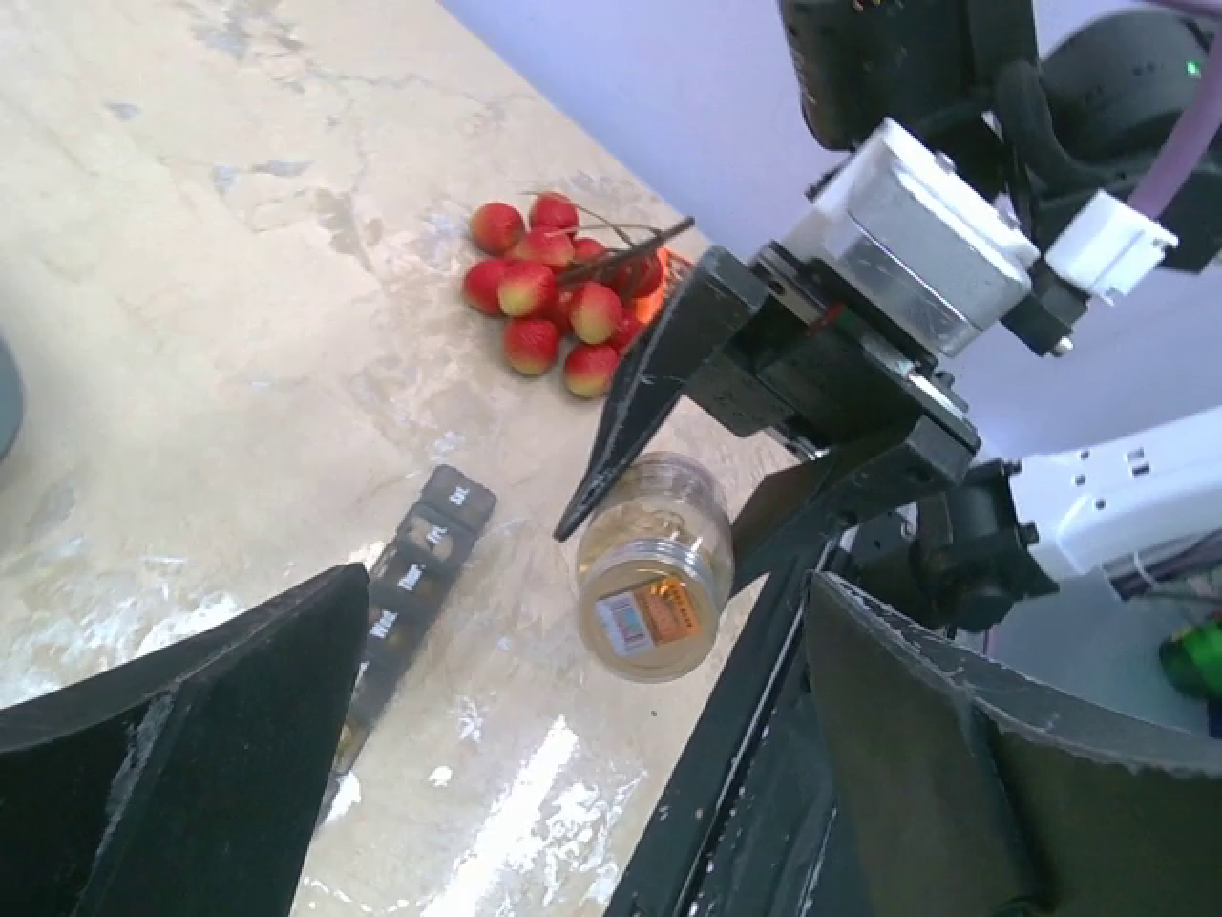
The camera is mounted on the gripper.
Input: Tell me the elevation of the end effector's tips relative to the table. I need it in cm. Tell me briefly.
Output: The tips are 26.1 cm up.
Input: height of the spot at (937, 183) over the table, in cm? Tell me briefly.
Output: Its height is 32.9 cm.
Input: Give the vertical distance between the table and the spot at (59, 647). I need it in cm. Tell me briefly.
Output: Its height is 0.0 cm.
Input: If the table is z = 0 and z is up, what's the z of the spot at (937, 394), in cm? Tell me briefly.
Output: It's 27.4 cm up.
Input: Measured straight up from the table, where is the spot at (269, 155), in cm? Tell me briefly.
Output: It's 0.0 cm up.
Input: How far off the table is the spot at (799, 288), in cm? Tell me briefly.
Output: It's 27.2 cm up.
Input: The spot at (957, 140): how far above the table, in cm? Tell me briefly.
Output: It's 30.5 cm up.
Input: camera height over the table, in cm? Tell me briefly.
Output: It's 38.7 cm up.
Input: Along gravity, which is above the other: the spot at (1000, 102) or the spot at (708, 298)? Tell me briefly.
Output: The spot at (1000, 102) is higher.
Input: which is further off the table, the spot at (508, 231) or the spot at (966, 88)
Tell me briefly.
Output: It's the spot at (966, 88).
